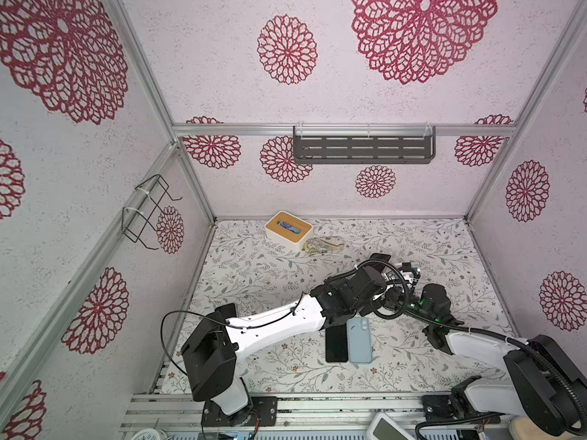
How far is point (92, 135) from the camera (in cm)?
64.2
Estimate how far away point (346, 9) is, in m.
0.707
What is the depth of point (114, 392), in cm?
72.1
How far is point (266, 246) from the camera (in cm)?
113.0
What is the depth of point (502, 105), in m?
0.902
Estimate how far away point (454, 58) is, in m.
0.795
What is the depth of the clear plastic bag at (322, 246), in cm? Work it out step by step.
Endpoints: (304, 246), (341, 246)
Physical span ≈ 15.1 cm
Apparent span = 341 − 304 = 37 px
Focal length ≈ 270 px
Distance = focal length × physical span ÷ apparent span = 270 × 15.1 ÷ 37 = 110.2 cm
